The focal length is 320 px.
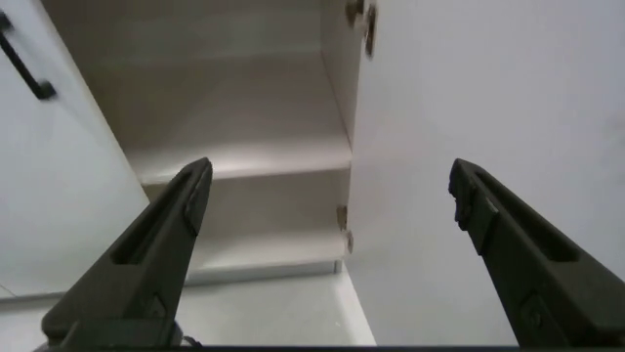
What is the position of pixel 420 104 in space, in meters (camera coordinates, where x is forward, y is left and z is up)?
(0.299, -0.104, 0.069)

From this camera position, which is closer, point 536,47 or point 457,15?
point 536,47

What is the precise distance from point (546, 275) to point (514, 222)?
1.9 cm

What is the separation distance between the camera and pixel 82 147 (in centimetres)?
45.8

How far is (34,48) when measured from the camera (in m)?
0.364

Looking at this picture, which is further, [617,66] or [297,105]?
[297,105]

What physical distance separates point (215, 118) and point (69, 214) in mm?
303

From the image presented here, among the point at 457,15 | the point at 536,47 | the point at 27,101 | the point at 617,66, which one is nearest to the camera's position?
the point at 617,66

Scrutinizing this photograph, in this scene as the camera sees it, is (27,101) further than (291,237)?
No

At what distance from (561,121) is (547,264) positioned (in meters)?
0.134

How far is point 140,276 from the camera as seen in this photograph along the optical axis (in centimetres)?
7.3

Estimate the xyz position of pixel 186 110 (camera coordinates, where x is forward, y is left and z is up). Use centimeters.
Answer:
(65.7, 25.6, 13.7)

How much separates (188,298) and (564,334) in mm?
839

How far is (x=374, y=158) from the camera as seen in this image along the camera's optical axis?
436 millimetres

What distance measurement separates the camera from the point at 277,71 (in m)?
0.766

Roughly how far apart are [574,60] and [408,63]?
15.9 cm

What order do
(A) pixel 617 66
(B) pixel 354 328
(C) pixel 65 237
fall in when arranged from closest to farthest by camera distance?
(A) pixel 617 66, (C) pixel 65 237, (B) pixel 354 328

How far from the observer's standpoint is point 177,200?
10.0 centimetres

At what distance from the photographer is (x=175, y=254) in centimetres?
9.3

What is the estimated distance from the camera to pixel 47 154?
46.3 centimetres

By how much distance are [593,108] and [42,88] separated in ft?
1.715

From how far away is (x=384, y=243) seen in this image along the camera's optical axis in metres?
0.459

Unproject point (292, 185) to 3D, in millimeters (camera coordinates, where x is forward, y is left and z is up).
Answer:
(834, 46, -21)
